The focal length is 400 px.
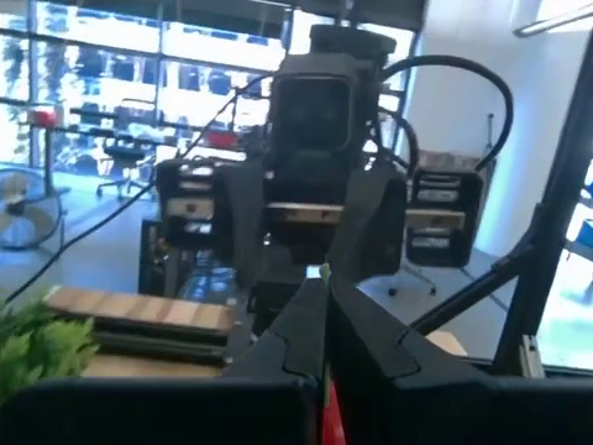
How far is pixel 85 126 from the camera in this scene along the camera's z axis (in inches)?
163.56

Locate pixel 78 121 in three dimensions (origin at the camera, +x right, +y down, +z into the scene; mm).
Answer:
(-2278, -1052, 4148)

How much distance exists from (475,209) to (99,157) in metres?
4.591

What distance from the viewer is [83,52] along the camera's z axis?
4093 mm

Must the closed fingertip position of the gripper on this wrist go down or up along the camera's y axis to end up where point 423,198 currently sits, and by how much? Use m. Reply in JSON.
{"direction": "up", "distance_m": 0.034}

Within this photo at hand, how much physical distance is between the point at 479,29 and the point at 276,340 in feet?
15.400

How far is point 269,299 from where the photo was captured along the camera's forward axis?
1.775 feet

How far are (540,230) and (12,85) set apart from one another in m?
5.045

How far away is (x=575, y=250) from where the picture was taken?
3.815 m

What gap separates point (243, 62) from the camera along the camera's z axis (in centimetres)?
421.3

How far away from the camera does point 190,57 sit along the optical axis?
4.172 metres

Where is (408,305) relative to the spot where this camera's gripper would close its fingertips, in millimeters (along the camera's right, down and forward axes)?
(790, 577, 2748)

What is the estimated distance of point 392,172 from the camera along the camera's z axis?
0.205 m

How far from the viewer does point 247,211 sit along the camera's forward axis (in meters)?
0.197

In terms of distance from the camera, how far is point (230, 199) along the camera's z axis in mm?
206

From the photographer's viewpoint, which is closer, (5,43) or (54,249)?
(54,249)

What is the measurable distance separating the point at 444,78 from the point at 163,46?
2.895m

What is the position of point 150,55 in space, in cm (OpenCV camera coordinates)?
(-152.3, -174.1, 414.4)

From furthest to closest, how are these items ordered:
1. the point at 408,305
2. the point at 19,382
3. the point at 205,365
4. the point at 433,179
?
the point at 408,305
the point at 205,365
the point at 19,382
the point at 433,179

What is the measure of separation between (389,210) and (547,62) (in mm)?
4540

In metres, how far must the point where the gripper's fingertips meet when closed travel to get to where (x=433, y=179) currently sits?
0.136

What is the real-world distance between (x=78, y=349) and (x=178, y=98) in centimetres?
426.1

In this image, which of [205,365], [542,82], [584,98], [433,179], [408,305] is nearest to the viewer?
[433,179]

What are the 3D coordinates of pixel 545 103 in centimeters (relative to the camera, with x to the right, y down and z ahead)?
(238.4, -114.1, 381.9)

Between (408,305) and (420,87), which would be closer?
(408,305)

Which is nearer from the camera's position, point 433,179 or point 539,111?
point 433,179

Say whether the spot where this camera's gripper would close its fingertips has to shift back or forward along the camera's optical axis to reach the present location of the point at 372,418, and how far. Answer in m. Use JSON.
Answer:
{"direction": "back", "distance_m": 0.042}
